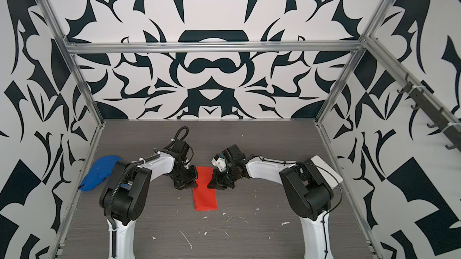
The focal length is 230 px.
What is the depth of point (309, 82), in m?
1.131
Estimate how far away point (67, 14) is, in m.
0.872
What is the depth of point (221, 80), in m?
1.111
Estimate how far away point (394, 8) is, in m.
0.822
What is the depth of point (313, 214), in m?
0.564
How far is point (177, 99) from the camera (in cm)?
117.7
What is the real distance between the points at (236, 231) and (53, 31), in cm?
102.6
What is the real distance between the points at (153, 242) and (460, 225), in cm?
89.6
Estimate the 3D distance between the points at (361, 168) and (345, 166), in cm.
11.5
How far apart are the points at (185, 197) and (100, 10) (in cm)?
78.2
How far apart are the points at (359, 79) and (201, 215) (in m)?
0.886
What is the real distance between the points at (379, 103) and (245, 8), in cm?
62.0
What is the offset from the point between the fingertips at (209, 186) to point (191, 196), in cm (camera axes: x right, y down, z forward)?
-7.6, 3.4, -3.3
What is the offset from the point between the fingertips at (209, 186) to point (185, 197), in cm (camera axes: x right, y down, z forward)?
-9.8, 3.7, -3.7
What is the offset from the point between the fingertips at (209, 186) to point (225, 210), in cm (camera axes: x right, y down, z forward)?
6.3, 8.1, -6.8
